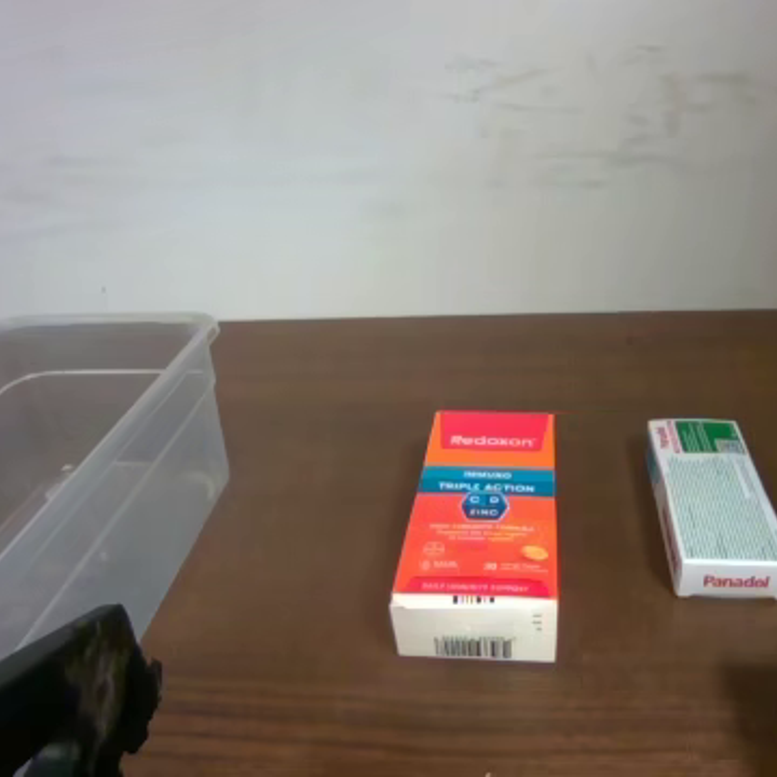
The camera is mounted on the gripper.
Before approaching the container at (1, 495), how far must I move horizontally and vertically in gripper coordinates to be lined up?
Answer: Move the gripper 27.1 cm to the left and 15.0 cm down.
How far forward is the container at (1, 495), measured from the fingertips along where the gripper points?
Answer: That'd be 26.1 cm.
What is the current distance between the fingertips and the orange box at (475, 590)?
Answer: About 19.8 cm straight-line.
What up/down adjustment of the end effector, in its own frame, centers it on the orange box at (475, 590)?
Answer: Go 12.4 cm down.
